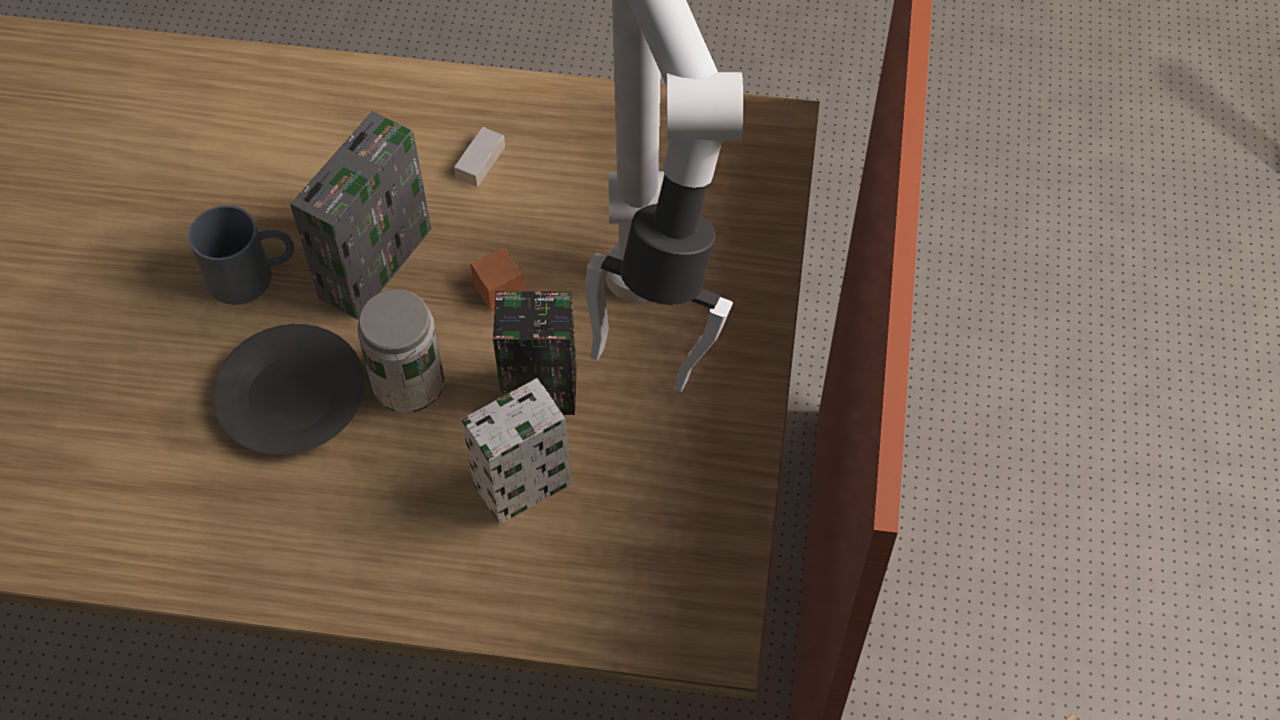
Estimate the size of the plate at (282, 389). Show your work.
Physical size ~ 17.5 cm
Edge pixels: (213, 389), (363, 389)
Apparent size = 363 - 213 = 150 px
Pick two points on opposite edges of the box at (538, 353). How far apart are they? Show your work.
Physical size ~ 8.8 cm
Edge pixels: (495, 353), (575, 353)
Apparent size = 575 - 495 = 80 px
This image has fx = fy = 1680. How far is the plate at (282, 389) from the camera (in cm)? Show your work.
Depth = focal length * physical size / apparent size = 1680 * 17.5 / 150 = 196.0 cm
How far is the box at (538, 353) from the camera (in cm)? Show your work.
Depth = focal length * physical size / apparent size = 1680 * 8.8 / 80 = 184.8 cm
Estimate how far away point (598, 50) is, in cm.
334.8
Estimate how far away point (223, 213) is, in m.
2.011
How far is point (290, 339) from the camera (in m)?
2.005
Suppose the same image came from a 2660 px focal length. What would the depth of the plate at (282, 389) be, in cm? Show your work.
Depth = focal length * physical size / apparent size = 2660 * 17.5 / 150 = 310.3 cm
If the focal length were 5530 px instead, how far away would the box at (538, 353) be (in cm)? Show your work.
Depth = focal length * physical size / apparent size = 5530 * 8.8 / 80 = 608.3 cm
